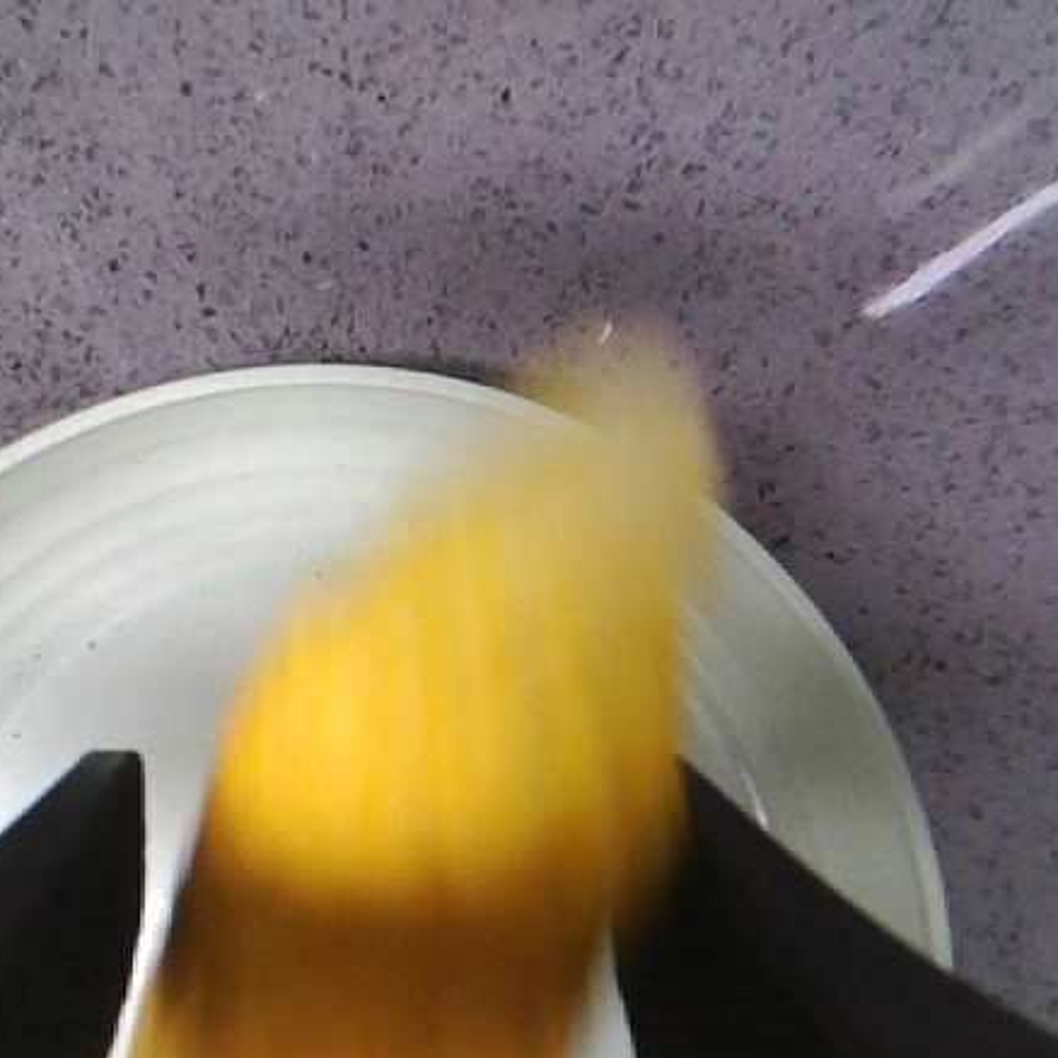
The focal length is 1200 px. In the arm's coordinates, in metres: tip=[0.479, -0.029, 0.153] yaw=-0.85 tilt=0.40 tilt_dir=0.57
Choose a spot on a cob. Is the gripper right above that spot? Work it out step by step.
Cob: pixel (450, 791)
Spot straight below the gripper: (389, 842)
Offset right in the image ≈ 0.003 m
Offset up in the image ≈ 0.008 m
Image right, in the arm's axes = (cos(yaw), sin(yaw)) = (cos(-0.85), sin(-0.85)) = (0.660, -0.751)
Image up, in the arm's axes = (-sin(yaw), cos(yaw)) = (0.751, 0.660)
Move = offset right · image right + offset up · image up = 0.003 · (0.660, -0.751) + 0.008 · (0.751, 0.660) = (0.008, 0.003) m
Target = tip + move = (0.479, -0.029) + (0.008, 0.003) = (0.487, -0.026) m
Distance to move = √(0.008² + 0.003²) = 0.009 m
Lined up (within 0.02 m)? 0.009 < 0.02, so yes
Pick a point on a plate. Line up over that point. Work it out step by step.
Plate: pixel (80, 597)
Spot straight below the gripper: (389, 842)
Offset right in the image ≈ -0.045 m
Offset up in the image ≈ 0.021 m
Image right, in the arm's axes = (cos(yaw), sin(yaw)) = (cos(-0.85), sin(-0.85)) = (0.660, -0.751)
Image up, in the arm's axes = (-sin(yaw), cos(yaw)) = (0.751, 0.660)
Move = offset right · image right + offset up · image up = -0.045 · (0.660, -0.751) + 0.021 · (0.751, 0.660) = (-0.014, 0.048) m
Target = tip + move = (0.479, -0.029) + (-0.014, 0.048) = (0.465, 0.019) m
Distance to move = √((-0.014)² + 0.048²) = 0.050 m
Already lined up (within 0.02 m)? 0.050 ≥ 0.02, so no
